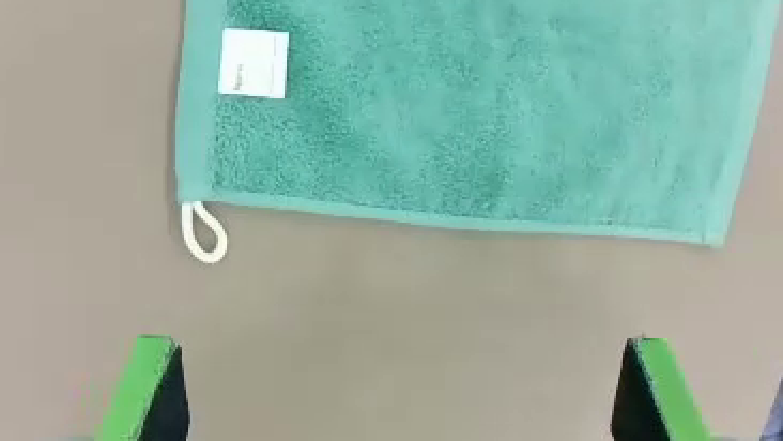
[request] Can you estimate how wide the white label actually is?
[reply] 3.0 cm.
